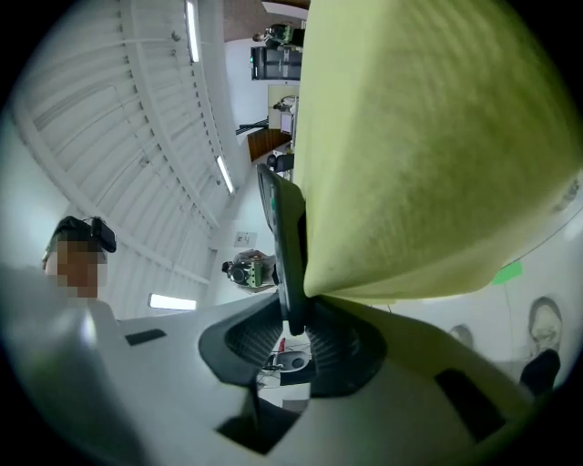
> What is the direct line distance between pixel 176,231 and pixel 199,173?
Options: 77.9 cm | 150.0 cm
150.0 cm
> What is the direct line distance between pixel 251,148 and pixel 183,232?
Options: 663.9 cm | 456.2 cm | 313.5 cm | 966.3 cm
456.2 cm
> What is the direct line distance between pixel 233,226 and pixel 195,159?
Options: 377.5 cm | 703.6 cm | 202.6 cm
202.6 cm
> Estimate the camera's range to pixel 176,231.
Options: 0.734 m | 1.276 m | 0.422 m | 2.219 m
2.219 m
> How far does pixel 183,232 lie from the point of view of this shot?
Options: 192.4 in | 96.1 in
96.1 in
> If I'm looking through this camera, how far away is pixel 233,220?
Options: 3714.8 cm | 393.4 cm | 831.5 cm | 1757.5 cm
393.4 cm
